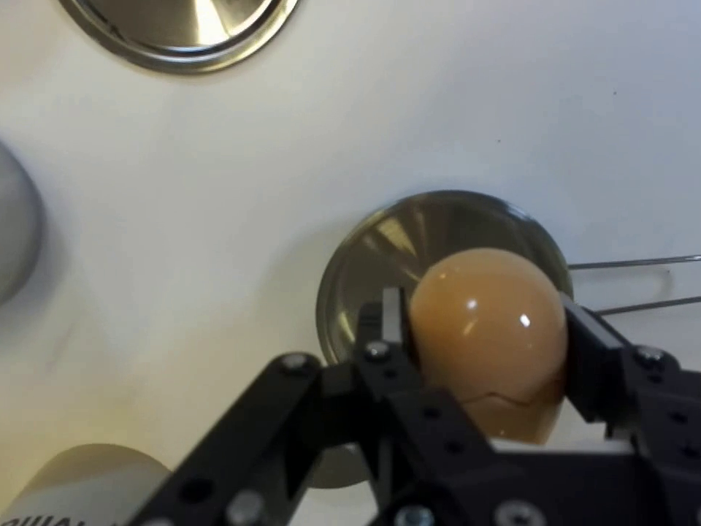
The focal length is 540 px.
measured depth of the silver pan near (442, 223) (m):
0.210
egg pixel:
(490, 340)
